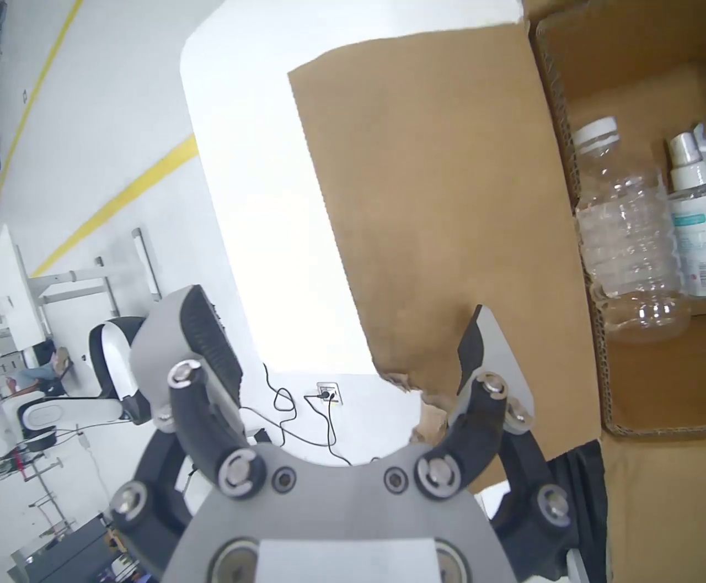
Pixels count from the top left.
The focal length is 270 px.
What's the depth of pixel (376, 166) in this frame? Measure in meters.
Maybe 0.122 metres.
Q: distance between pixel (100, 77) and pixel (74, 418)? Measure in meters.
About 2.085 metres.
Camera-to-pixel (100, 77) range? Measure in meters.
1.511 metres or so.
What's nearer the camera in this picture, pixel (214, 97) or pixel (501, 371)?
Pixel (501, 371), by the look of it.
Can you tell if pixel (74, 418) is closer to the camera than pixel (482, 121)? Answer yes or no.
no
Looking at this photo, what's the depth of pixel (419, 214)? Measure in meters.
Roughly 0.125 metres from the viewpoint.
